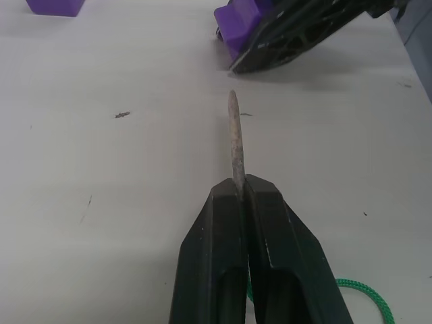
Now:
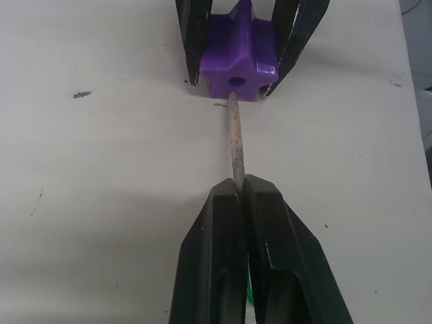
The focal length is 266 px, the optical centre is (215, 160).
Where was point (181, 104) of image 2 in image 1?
[211, 116]
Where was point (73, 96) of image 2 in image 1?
[115, 117]
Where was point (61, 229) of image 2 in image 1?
[110, 231]
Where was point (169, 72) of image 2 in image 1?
[198, 91]
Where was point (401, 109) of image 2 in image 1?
[416, 105]
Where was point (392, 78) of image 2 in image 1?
[401, 80]
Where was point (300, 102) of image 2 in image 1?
[319, 106]
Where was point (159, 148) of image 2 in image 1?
[195, 153]
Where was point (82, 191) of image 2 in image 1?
[127, 195]
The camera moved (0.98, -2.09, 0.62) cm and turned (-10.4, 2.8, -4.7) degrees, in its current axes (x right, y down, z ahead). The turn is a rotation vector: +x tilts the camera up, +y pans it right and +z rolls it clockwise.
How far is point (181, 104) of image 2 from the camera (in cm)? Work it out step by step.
In image 1: (211, 116)
Lens distortion: small
Corrected for the turn = (211, 116) rotated by (10.4, -2.8, 4.7) degrees = (203, 63)
Shift in y = 63 - 104 = -41 px
Pixels from centre = 63 - 160 = -97 px
Depth = (focal length · move down - pixels from centre · move ahead) / shift = (266 · (-2.09) - (-97) · 0.62) / (-41) = (-555.94 - (-60.14)) / (-41) = -495.8 / (-41) = 12.1 cm
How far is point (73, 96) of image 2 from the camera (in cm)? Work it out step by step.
In image 1: (115, 117)
Lens distortion: small
Corrected for the turn = (115, 117) rotated by (10.4, -2.8, 4.7) degrees = (100, 55)
Shift in y = 55 - 96 = -41 px
Pixels from centre = 55 - 160 = -105 px
Depth = (focal length · move down - pixels from centre · move ahead) / shift = (266 · (-2.09) - (-105) · 0.62) / (-41) = (-555.94 - (-65.1)) / (-41) = -490.84 / (-41) = 12.0 cm
